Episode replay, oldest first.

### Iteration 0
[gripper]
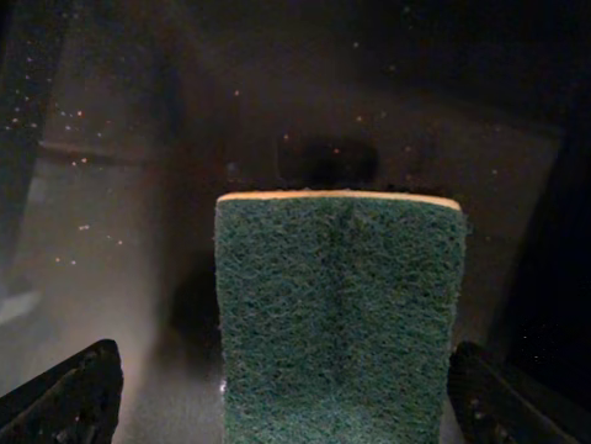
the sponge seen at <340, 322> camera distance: 3.2in
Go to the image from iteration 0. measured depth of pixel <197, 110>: 4.5in
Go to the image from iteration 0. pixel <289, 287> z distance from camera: 3.2in

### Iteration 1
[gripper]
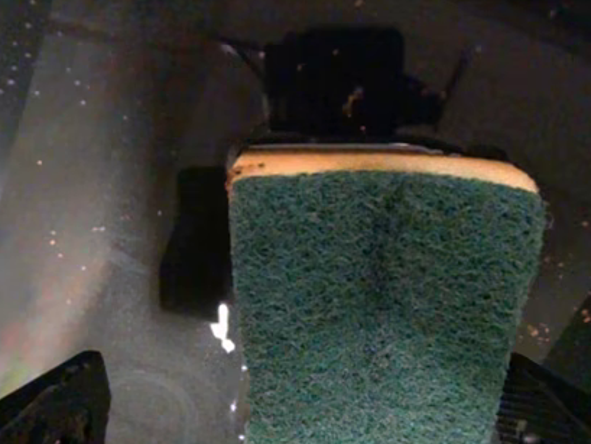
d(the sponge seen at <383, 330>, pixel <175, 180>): 2.3in
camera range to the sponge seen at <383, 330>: 3.2in
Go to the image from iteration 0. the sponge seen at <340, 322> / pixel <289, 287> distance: 0.5in
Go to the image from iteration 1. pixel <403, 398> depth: 3.4in
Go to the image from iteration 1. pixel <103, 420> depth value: 3.7in
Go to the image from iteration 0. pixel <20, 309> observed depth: 4.8in
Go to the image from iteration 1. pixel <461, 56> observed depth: 3.8in
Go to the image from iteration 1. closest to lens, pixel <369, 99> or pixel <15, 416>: pixel <15, 416>
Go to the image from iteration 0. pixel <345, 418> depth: 3.4in
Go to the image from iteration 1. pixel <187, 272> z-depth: 4.5in
